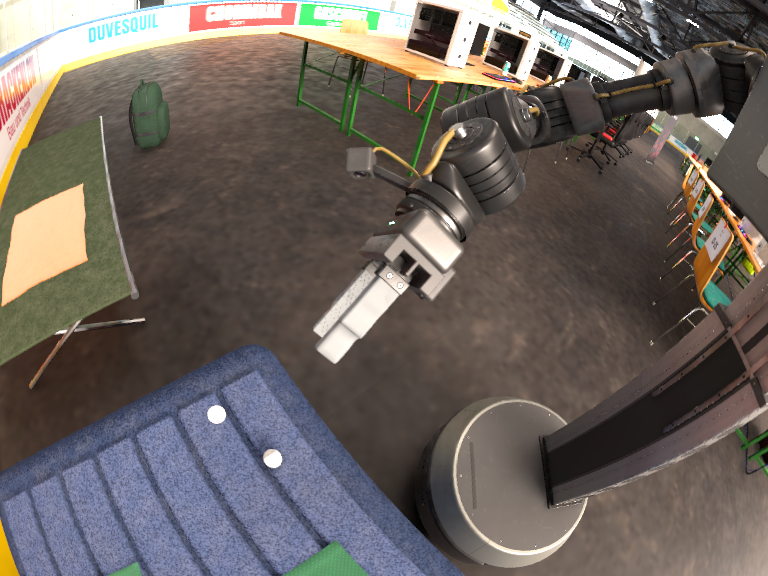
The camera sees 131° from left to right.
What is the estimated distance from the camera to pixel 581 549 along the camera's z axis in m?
0.825

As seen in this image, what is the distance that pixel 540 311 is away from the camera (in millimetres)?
1616

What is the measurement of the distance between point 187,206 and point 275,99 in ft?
6.407

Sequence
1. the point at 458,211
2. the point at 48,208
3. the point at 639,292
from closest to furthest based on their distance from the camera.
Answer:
the point at 458,211 < the point at 48,208 < the point at 639,292

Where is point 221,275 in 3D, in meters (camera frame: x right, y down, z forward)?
(-0.702, -0.054, 1.338)

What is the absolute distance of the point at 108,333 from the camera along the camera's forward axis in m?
1.013

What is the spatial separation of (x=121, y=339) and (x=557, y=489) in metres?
1.562

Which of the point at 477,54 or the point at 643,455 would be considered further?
the point at 477,54

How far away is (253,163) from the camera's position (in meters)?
1.984

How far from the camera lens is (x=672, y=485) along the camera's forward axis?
1018mm

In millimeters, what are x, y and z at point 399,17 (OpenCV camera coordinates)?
(512, -8927, 8593)

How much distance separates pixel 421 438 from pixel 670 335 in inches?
80.91

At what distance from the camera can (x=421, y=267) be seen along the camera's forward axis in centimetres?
24.1

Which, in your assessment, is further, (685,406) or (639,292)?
(639,292)

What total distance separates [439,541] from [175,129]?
10.145 feet

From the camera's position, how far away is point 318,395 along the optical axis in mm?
1094

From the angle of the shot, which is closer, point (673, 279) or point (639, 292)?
point (639, 292)

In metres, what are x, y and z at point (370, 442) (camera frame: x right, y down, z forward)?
(-0.044, 0.505, 1.021)

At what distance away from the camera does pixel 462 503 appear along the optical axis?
708 millimetres

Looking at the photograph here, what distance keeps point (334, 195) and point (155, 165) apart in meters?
1.284

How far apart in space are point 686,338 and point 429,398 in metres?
0.882

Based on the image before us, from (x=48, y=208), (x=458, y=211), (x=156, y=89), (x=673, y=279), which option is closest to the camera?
(x=458, y=211)

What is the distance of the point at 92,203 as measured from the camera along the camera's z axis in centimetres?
100.3
